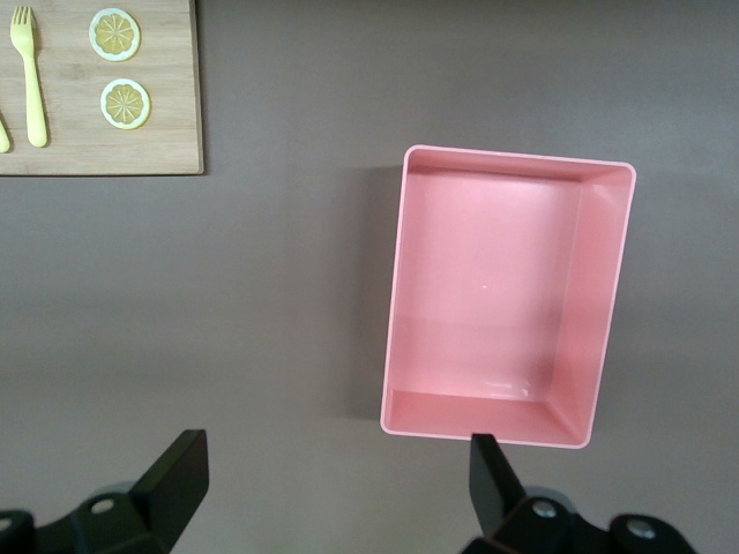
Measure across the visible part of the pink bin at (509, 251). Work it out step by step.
Actual size ≈ 25.8 cm
Edges: (392, 288), (612, 307)
Size in the image = sqrt((612 - 392)^2 + (307 - 288)^2) = 221 px
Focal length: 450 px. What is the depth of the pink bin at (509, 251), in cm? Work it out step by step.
Distance = focal length * actual size / size in the image = 450 * 25.8 / 221 = 52.5 cm
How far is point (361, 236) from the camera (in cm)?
57.7
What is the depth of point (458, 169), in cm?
56.0
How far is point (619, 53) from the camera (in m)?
0.536
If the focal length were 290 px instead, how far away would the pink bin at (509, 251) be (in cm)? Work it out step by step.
Distance = focal length * actual size / size in the image = 290 * 25.8 / 221 = 33.9 cm
